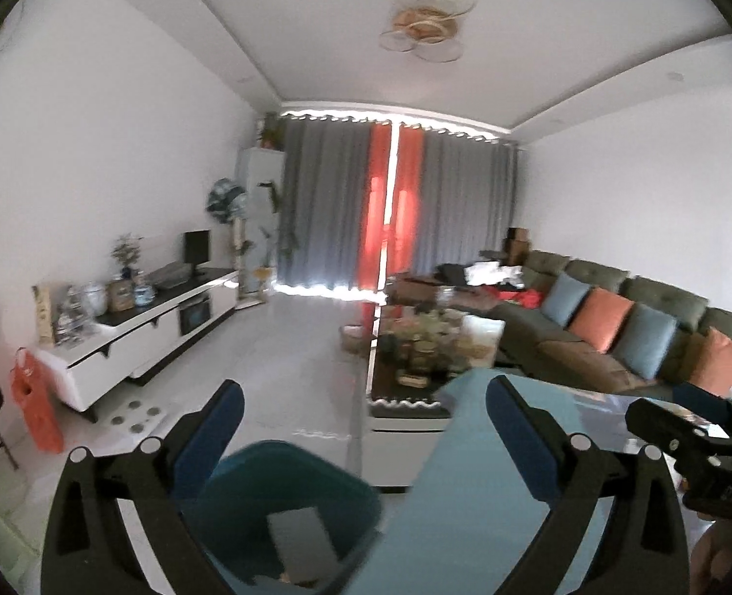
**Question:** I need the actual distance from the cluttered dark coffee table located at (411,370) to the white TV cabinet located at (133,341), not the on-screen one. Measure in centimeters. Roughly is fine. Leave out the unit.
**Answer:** 145

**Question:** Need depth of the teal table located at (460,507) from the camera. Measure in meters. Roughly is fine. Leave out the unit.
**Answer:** 0.20

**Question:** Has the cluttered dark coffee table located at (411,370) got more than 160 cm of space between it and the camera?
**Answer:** No.

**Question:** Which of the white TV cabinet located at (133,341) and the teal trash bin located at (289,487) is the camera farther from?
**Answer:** white TV cabinet

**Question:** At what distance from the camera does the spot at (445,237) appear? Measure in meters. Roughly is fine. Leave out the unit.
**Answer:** 3.73

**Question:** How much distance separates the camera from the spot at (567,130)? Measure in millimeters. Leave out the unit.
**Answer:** 2438

